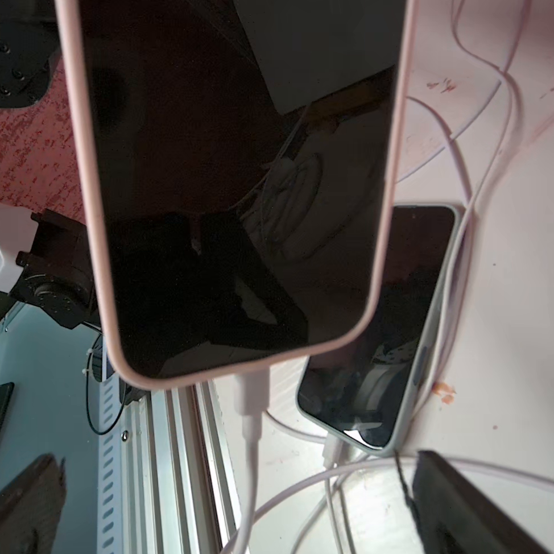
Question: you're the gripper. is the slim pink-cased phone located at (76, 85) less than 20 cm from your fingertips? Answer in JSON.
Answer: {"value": true}

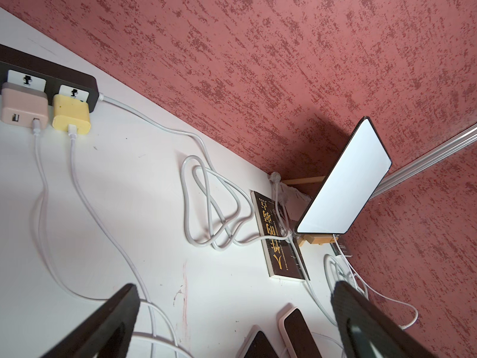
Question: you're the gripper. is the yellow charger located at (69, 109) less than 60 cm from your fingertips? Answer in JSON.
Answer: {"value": true}

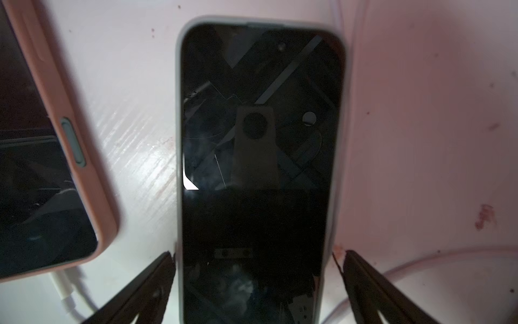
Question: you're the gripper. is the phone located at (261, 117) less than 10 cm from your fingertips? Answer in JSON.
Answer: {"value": true}

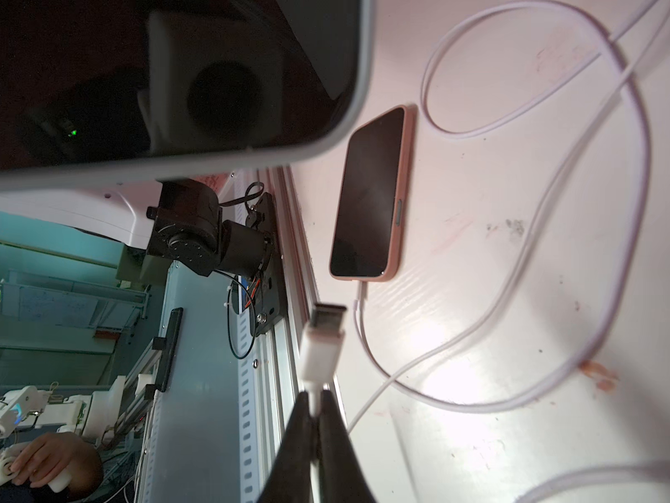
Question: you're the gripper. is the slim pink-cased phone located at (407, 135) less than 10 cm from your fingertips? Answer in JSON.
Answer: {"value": false}

